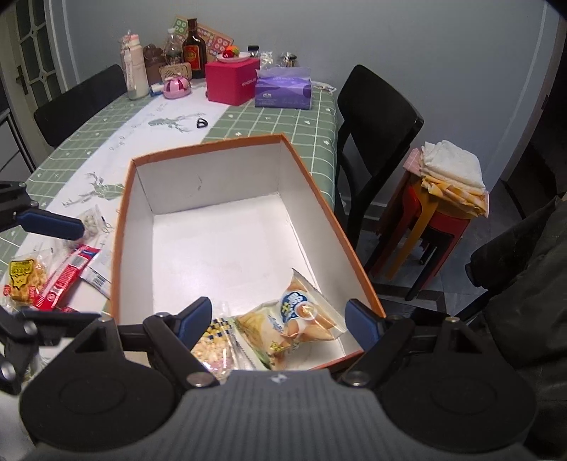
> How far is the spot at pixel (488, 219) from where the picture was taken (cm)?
Approximately 150.9 centimeters.
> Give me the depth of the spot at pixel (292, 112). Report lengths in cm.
Approximately 65.2 centimeters.
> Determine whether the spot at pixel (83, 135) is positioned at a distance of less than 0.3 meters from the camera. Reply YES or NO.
NO.
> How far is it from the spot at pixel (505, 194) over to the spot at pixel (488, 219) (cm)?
Approximately 63.2 centimeters.
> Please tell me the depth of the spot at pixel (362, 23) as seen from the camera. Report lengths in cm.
Approximately 64.9 centimeters.
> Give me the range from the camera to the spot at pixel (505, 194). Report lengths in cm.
Approximately 174.9 centimeters.
